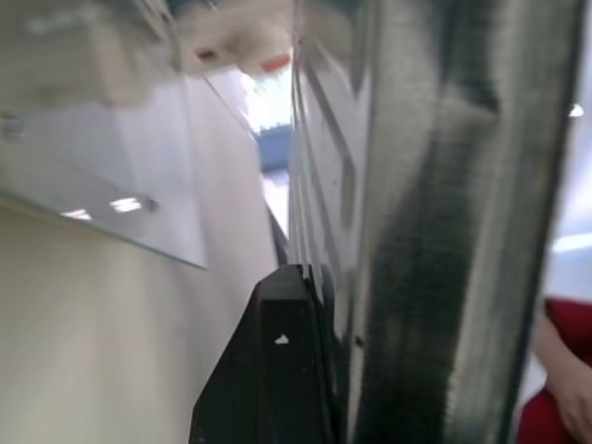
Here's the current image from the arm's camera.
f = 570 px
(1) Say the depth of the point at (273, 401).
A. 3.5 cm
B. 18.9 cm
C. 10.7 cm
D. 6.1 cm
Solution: D
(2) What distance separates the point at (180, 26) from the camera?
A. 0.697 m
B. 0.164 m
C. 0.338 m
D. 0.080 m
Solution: C
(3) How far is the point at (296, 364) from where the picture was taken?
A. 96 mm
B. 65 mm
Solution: B
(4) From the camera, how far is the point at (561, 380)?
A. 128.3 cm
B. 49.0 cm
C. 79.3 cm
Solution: C
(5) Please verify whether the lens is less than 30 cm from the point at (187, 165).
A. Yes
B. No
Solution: B
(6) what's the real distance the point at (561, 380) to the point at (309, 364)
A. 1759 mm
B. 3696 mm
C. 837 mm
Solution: C
